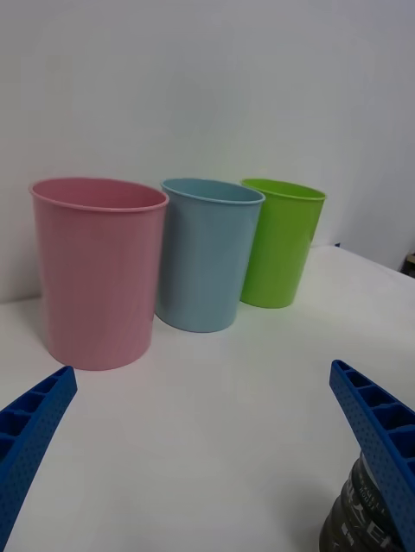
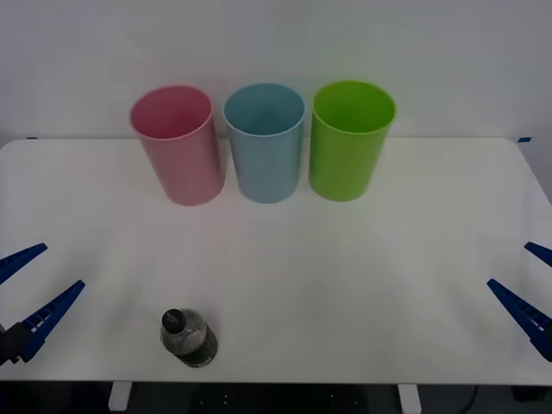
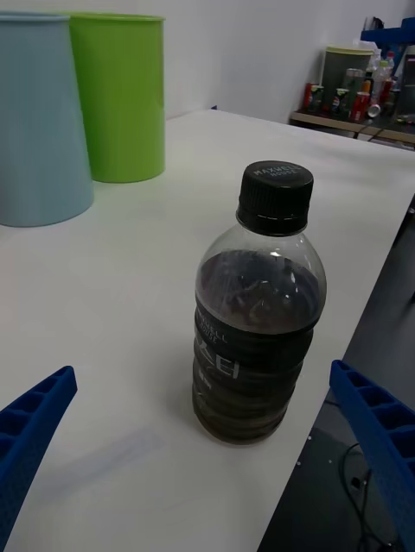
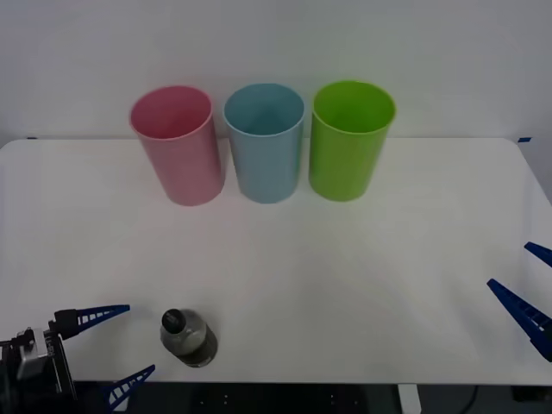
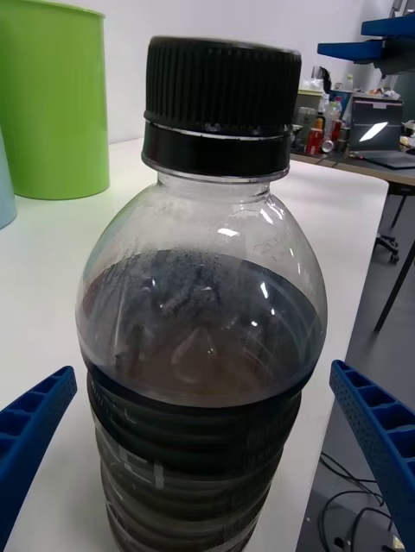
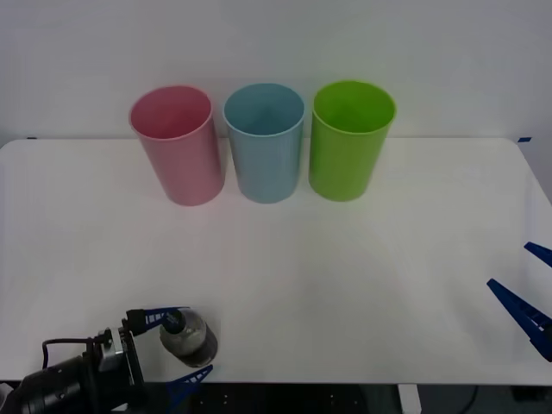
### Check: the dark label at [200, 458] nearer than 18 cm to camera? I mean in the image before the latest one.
yes

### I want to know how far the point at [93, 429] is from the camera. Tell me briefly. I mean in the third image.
About 23 cm from the camera.

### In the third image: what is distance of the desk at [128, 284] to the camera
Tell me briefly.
Around 36 cm.

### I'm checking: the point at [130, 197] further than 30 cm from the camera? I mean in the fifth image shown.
yes

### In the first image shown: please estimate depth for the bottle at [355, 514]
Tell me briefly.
Estimated at 24 cm.

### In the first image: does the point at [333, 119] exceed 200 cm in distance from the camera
no

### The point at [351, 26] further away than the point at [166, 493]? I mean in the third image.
yes

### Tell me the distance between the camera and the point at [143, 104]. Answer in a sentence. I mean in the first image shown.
It's roughly 53 cm from the lens.

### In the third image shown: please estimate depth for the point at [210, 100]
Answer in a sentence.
It's roughly 99 cm from the lens.

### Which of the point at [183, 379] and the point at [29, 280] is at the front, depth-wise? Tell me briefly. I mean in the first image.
The point at [183, 379], it seems.

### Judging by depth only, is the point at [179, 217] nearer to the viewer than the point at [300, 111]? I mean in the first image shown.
yes

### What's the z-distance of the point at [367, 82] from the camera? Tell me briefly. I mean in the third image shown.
Maybe 145 cm.

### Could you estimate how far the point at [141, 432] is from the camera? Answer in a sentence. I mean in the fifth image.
I'd say 8 cm.

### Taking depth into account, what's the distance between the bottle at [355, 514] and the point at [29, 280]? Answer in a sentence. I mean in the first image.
I'd say 53 cm.

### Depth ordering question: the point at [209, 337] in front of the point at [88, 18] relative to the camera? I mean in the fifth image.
yes

